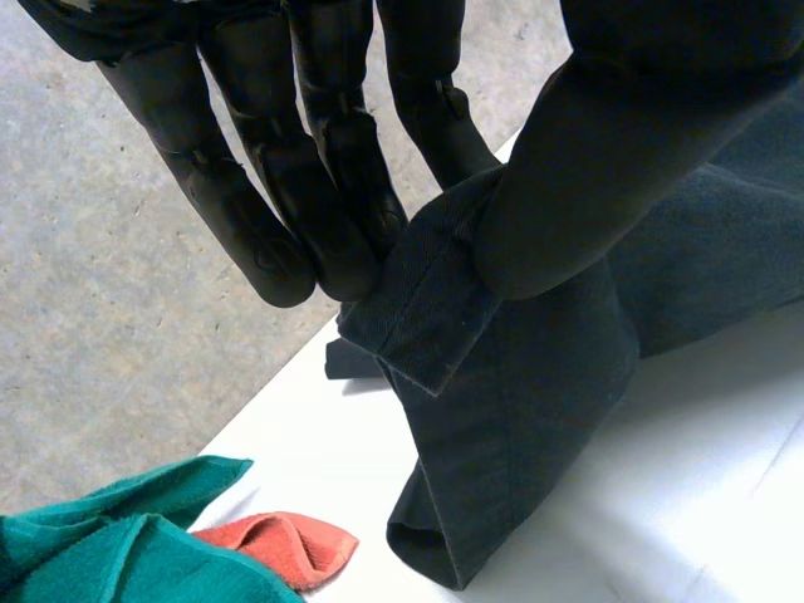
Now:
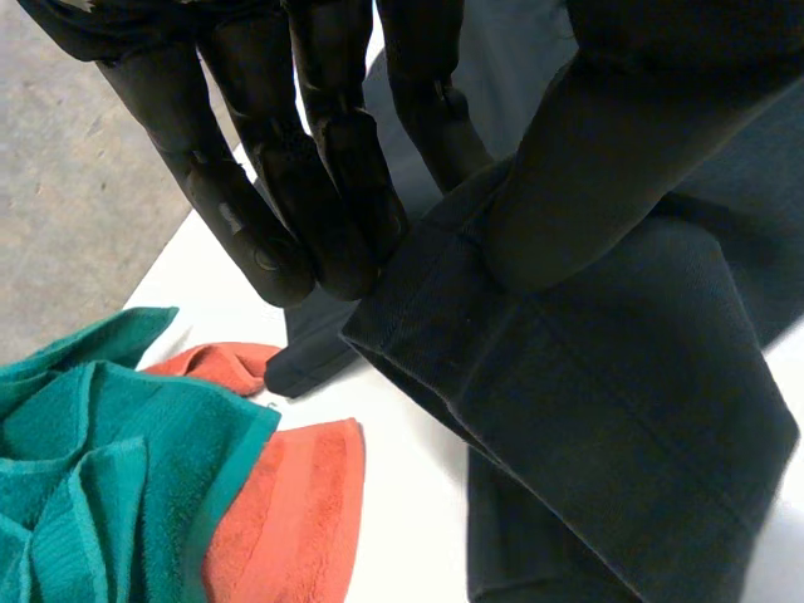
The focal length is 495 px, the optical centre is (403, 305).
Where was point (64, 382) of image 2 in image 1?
[108, 535]
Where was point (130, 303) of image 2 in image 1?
[207, 449]
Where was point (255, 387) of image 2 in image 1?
[313, 582]
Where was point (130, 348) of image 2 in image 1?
[190, 501]
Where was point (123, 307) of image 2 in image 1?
[200, 452]
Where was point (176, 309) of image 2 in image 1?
[250, 463]
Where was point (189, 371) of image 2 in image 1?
[243, 544]
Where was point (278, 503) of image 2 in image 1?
out of view
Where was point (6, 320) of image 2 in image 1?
[94, 446]
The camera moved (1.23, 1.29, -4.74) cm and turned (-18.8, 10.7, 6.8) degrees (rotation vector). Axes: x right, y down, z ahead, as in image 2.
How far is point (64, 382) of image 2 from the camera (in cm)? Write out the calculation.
Match in image 1: (108, 535)
Lens distortion: small
Without the rotation = (108, 535) rotated by (18.8, -10.7, -6.8) degrees = (30, 413)
Disparity in x = 30 − 64 = -34 px
Pixels from centre = 30 − 403 = -373 px
Depth = (focal length × move right − pixels from centre × move ahead) ÷ disparity = (495 × 1.23 − (-373) × (-4.74)) ÷ (-34) = (608.85 − 1768.02) ÷ (-34) = -1159.17 ÷ (-34) = 34.1 cm
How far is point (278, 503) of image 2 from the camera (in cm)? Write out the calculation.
Match in image 1: out of view, so can't triangulate
Estimated depth ≈ 30.4 cm
